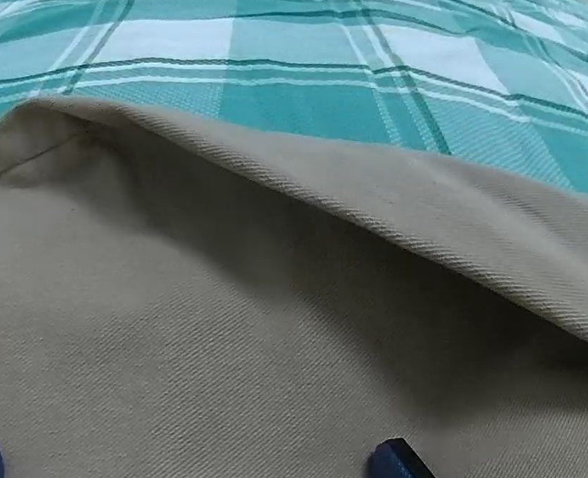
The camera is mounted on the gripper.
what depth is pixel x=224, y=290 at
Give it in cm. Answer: 12.3 cm
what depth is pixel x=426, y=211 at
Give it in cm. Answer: 11.5 cm
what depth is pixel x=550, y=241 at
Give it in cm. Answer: 11.7 cm
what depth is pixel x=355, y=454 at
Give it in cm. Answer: 9.7 cm
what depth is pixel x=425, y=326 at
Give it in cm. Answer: 11.9 cm
